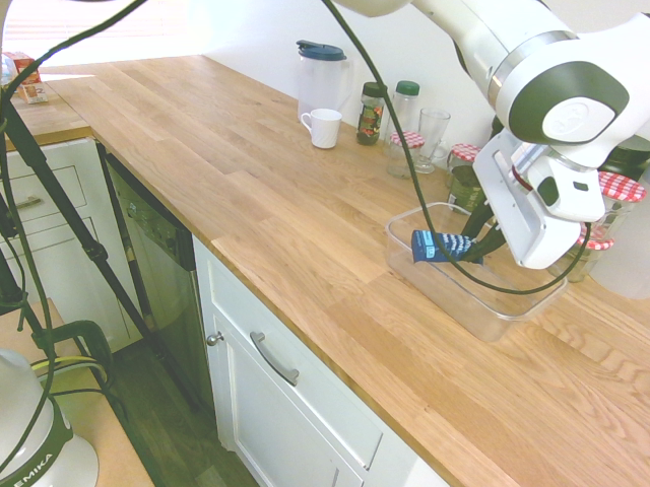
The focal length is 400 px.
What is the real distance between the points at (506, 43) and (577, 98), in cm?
9.0
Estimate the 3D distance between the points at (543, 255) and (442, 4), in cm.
29.2
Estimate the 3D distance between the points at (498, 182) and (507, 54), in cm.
19.8
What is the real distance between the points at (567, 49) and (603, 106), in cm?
6.0
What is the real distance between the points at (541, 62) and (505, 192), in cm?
20.5
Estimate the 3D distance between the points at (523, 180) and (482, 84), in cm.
13.4
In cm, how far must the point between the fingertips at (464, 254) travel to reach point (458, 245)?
1.7
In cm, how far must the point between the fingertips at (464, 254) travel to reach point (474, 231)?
4.2
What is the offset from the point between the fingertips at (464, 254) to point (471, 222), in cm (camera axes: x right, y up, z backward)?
0.2, 4.8, 2.4
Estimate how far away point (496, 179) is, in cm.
54.3
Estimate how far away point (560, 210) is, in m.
0.420
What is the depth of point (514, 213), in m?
0.500
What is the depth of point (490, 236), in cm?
54.8
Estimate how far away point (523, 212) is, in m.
0.485
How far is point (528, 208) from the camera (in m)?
0.482
